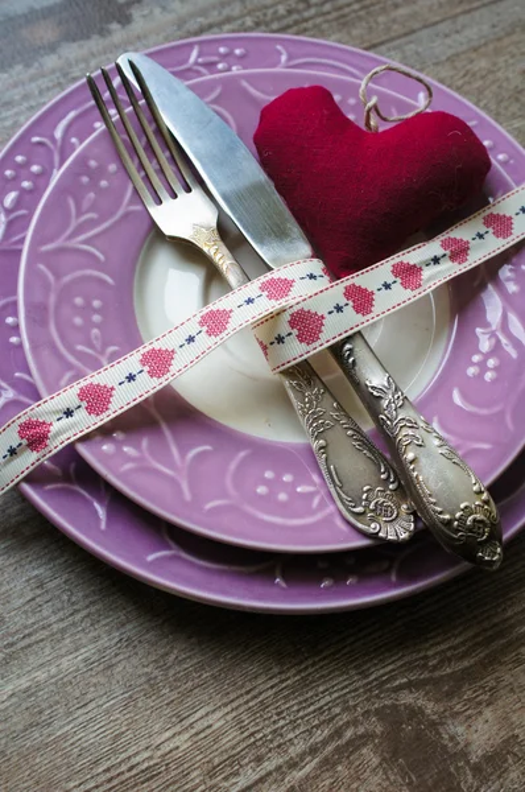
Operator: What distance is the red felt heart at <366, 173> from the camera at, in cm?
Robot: 42.1 cm
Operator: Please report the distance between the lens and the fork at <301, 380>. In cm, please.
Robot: 40.9 cm
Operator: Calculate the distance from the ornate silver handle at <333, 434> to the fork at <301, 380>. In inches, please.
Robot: 0.9 in
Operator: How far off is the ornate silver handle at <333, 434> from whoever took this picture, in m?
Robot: 0.399 m
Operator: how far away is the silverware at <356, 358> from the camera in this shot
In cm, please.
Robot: 41.0 cm
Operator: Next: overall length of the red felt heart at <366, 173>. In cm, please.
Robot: 7.8 cm
